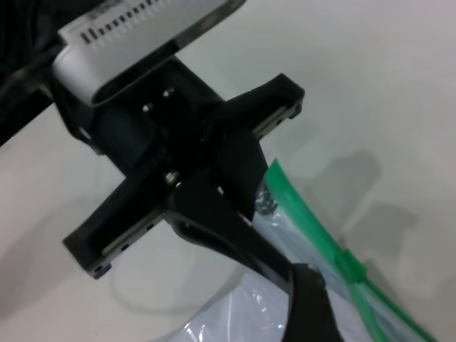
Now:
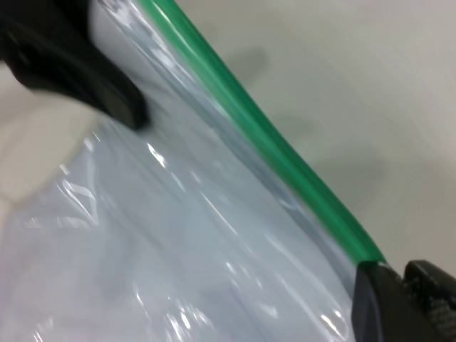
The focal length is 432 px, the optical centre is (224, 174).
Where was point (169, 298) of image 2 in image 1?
out of view
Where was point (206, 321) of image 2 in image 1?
out of view
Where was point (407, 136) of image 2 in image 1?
out of view
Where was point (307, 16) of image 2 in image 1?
[432, 102]
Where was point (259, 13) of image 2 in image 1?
[379, 100]
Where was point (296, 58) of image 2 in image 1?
[428, 147]
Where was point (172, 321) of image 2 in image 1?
out of view
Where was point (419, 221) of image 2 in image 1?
out of view
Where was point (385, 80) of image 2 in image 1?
out of view
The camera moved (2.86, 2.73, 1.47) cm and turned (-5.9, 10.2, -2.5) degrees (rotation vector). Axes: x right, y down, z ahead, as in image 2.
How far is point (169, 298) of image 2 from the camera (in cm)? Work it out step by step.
Match in image 1: out of view, so can't triangulate
Depth ≈ 22.8 cm
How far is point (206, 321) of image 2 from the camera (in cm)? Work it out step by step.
Match in image 1: out of view, so can't triangulate
Depth ≈ 21.5 cm
